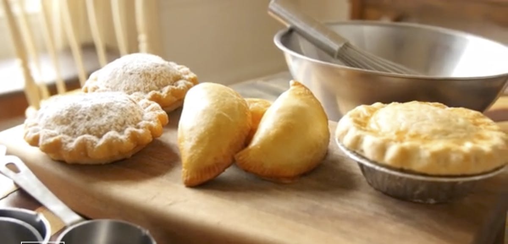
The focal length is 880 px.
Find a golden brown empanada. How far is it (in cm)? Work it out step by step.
Location: (211, 131)
Edge pixels: (196, 185), (223, 86)
Apparent size = √((223 − 196)² + (185 − 86)²) = 103 px
Actual size ≈ 8.6 cm
Depth = focal length × actual size / apparent size = 880 × 8.6 / 103 = 73.5 cm
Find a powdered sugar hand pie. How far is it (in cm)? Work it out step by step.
Location: (94, 126)
Edge pixels: (24, 132), (167, 121)
Apparent size = √((167 − 24)² + (132 − 121)²) = 143 px
Actual size ≈ 12.4 cm
Depth = focal length × actual size / apparent size = 880 × 12.4 / 143 = 76.3 cm
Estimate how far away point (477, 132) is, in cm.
69.0
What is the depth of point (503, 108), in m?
0.976
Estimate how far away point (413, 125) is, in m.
0.685
